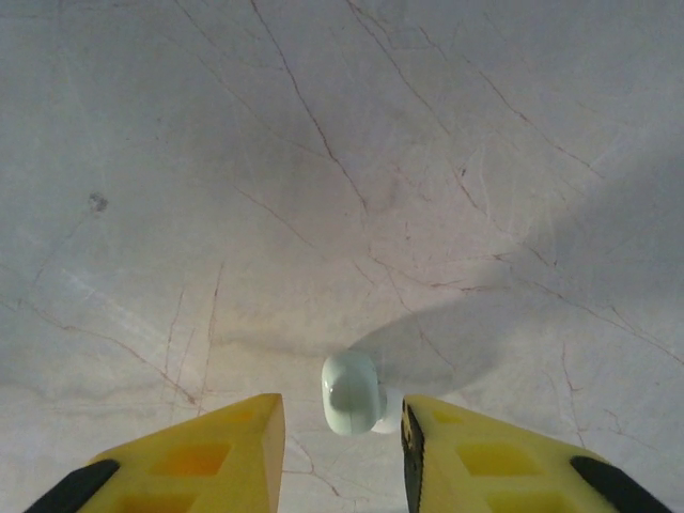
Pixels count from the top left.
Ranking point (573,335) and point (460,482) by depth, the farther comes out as point (573,335).
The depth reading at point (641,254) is 11.7 centimetres.
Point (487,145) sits 10.4 centimetres from the camera.
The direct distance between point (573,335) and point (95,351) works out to 12.9 centimetres.
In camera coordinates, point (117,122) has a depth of 9.2 centimetres.
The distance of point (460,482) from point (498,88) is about 8.7 centimetres.
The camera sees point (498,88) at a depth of 10.1 centimetres.
